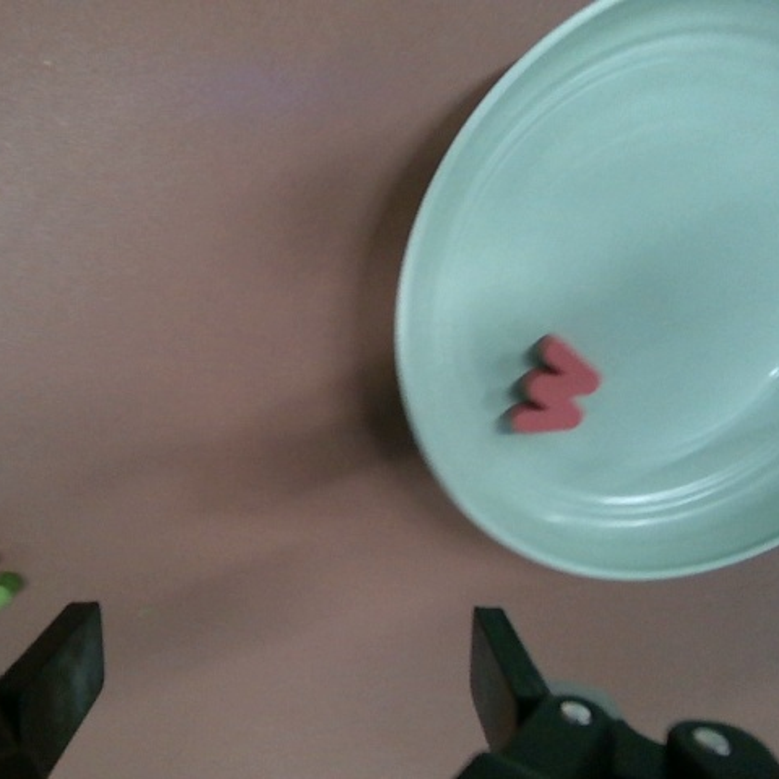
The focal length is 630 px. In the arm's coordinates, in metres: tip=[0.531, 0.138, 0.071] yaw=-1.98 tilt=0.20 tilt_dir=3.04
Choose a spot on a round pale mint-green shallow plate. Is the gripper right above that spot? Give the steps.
Round pale mint-green shallow plate: at (638, 202)
Going straight down, the gripper lands at: (290, 490)
Error right in the image ~ 0.120 m
Error up in the image ~ 0.103 m
Image right, in the arm's axes = (cos(yaw), sin(yaw)) = (cos(-1.98), sin(-1.98)) = (-0.398, -0.917)
Image up, in the arm's axes = (-sin(yaw), cos(yaw)) = (0.917, -0.398)
Move = error right * image right + error up * image up = 0.120 * (-0.398, -0.917) + 0.103 * (0.917, -0.398) = (0.047, -0.151) m
Goal = tip + move = (0.531, 0.138) + (0.047, -0.151) = (0.578, -0.013) m
Distance to move = sqrt(0.047**2 + (-0.151)**2) = 0.158 m
Lined up (within 0.02 m)? 0.158 >= 0.02, so no
